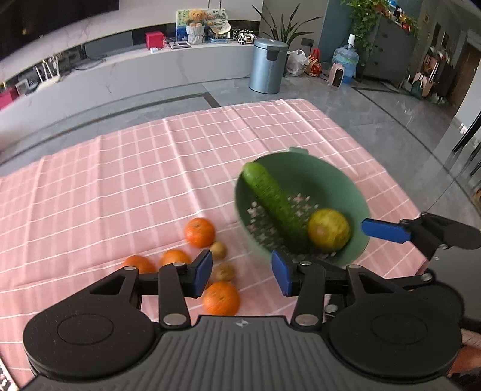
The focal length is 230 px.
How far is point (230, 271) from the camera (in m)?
0.279
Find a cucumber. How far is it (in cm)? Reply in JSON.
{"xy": [273, 198], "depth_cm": 29.4}
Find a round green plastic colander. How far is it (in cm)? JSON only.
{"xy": [313, 183], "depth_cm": 36.9}
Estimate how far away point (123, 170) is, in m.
0.396
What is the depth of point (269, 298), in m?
0.280
